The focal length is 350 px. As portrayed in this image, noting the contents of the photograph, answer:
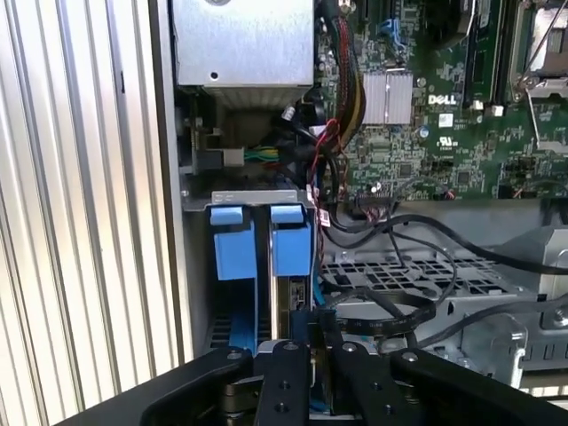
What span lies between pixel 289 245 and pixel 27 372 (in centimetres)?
33.9

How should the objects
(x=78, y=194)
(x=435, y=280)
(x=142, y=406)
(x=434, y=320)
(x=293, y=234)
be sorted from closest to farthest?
(x=142, y=406), (x=293, y=234), (x=434, y=320), (x=435, y=280), (x=78, y=194)

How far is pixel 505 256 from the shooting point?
299 mm

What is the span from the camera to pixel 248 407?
0.10 meters

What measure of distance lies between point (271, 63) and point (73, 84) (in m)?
0.23

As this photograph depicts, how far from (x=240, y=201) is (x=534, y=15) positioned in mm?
321

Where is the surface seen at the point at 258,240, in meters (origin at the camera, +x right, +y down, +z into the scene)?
(-0.014, 0.013, 0.203)

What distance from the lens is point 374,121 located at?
0.31 meters

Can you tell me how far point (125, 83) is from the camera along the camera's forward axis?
0.31 m

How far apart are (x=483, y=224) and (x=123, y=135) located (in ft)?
1.19

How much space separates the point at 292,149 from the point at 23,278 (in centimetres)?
28.7

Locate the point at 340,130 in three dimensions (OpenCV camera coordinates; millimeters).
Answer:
(42, -64, 257)

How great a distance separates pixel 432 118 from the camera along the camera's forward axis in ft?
1.04

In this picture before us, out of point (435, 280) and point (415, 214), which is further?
point (415, 214)

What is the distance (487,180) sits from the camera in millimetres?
338

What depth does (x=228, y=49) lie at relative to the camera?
0.16 meters

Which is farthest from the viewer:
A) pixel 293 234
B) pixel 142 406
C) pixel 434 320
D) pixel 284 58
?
pixel 434 320

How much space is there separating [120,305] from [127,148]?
155 mm

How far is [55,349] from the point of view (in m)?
0.35

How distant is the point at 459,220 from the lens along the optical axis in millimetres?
356

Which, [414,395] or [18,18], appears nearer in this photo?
[414,395]

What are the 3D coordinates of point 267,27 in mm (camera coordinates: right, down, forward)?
(-7, -86, 157)

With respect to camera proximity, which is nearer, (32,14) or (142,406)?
(142,406)
